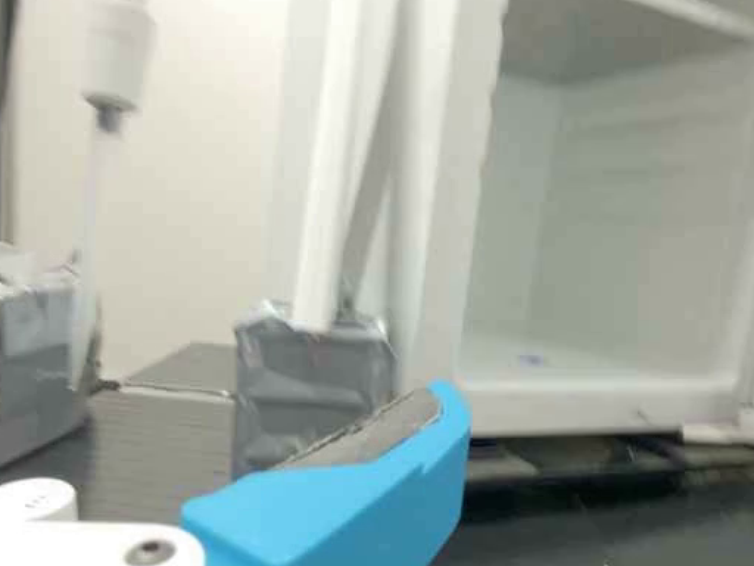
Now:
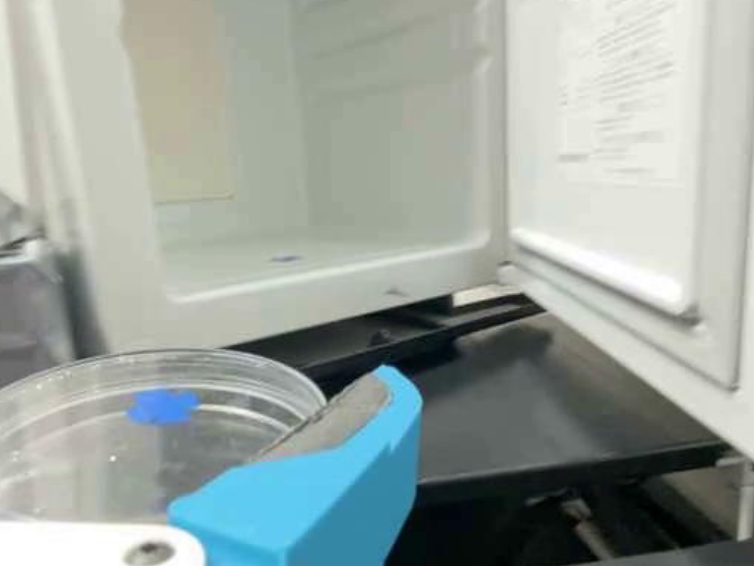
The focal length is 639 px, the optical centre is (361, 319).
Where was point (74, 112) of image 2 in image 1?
[432, 225]
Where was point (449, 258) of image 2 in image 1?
[695, 392]
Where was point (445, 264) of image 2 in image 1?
[688, 397]
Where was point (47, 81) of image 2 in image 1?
[413, 196]
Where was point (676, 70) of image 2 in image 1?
out of view
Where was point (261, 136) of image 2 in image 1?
[501, 233]
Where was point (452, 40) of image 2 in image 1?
[732, 190]
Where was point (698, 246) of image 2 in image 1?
out of view
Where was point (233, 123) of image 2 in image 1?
[479, 219]
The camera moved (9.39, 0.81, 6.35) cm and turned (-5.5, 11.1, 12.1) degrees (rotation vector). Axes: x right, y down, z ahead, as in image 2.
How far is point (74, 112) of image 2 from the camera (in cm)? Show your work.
In image 1: (432, 225)
Lens distortion: small
With the camera's turn undone = (432, 225) rotated by (5.5, -11.1, -12.1) degrees = (280, 161)
Parallax in x = 280 - 74 = 206 px
Pixels from centre = 280 - 361 = -81 px
Depth = (focal length * move right - pixels from centre * move ahead) / parallax = (639 * 9.39 - (-81) * 6.35) / 206 = (6000.21 - (-514.35)) / 206 = 6514.56 / 206 = 31.6 cm
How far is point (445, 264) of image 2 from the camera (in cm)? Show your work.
In image 1: (688, 397)
Lens distortion: small
With the camera's turn undone = (688, 397) rotated by (5.5, -11.1, -12.1) degrees = (546, 280)
Parallax in x = 546 - 445 = 101 px
Pixels from centre = 546 - 361 = 185 px
Depth = (focal length * move right - pixels from centre * move ahead) / parallax = (639 * 9.39 - 185 * 6.35) / 101 = (6000.21 - 1174.75) / 101 = 4825.46 / 101 = 47.8 cm
